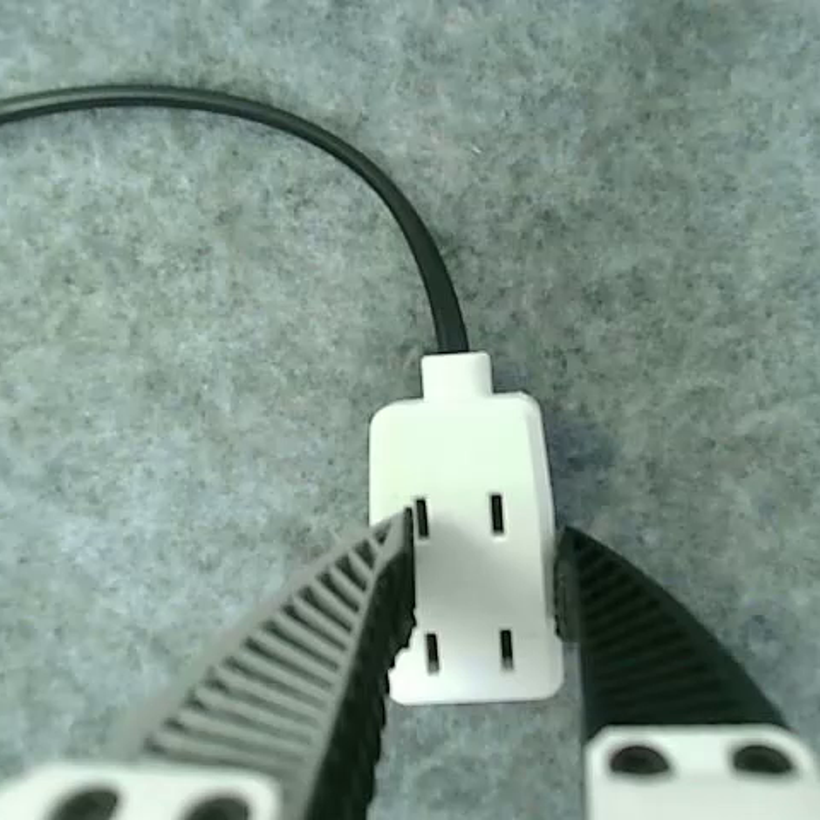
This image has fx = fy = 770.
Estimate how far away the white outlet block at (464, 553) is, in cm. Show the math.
Real size: about 5.5 cm
Opposite edges: (451, 355), (474, 703)
Size in the image = sqrt((474 - 451)^2 + (703 - 355)^2) = 349 px
Depth = focal length * real size / size in the image = 770 * 5.5 / 349 = 12.1 cm
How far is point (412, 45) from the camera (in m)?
0.134
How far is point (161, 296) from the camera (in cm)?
13.4
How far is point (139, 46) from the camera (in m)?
0.131
